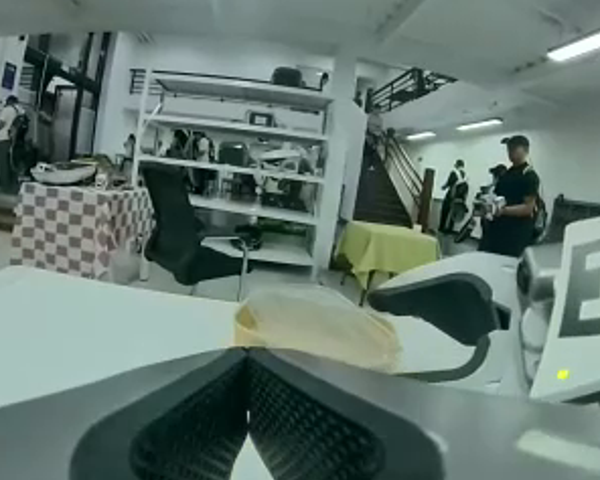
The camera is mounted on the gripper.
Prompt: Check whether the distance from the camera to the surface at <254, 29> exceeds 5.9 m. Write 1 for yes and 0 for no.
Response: 0

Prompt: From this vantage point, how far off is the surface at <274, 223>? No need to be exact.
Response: about 3.9 m

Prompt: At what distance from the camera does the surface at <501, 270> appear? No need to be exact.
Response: about 0.2 m

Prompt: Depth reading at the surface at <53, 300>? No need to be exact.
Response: about 0.3 m

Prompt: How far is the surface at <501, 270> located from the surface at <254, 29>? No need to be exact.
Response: about 4.0 m

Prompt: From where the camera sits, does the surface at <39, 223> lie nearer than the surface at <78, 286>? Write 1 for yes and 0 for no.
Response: 0

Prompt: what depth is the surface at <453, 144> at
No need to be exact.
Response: about 5.8 m

